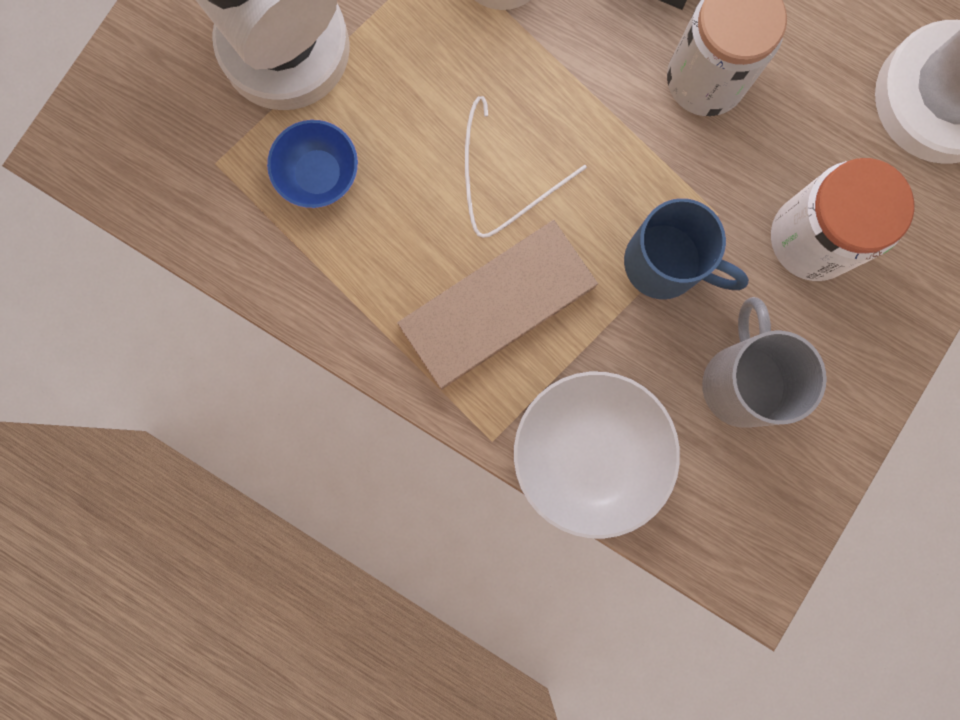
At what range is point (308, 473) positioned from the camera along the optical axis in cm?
175.3

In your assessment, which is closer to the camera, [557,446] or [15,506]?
[557,446]

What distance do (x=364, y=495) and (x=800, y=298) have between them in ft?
3.451

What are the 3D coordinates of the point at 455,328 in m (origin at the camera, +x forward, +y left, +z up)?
(0.868, 0.023, 0.030)

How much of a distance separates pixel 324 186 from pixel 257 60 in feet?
0.478

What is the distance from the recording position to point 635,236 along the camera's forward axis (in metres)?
0.841

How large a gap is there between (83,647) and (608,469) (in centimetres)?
47.7

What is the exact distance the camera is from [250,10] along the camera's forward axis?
2.421 feet

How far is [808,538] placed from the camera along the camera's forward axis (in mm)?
874

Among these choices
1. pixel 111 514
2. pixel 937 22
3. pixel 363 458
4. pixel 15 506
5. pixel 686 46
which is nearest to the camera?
pixel 686 46

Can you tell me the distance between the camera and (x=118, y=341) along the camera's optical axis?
177.6 centimetres

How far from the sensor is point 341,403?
1.766 m

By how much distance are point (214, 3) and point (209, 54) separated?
182mm

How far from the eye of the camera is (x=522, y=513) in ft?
5.734

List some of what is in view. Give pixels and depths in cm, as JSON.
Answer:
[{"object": "bowl", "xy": [596, 455], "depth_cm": 87.7}]

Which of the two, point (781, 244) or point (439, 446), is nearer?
point (781, 244)

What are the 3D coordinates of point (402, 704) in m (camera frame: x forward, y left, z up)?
(1.095, 0.092, -0.408)

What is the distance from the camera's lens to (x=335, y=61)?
0.881 m
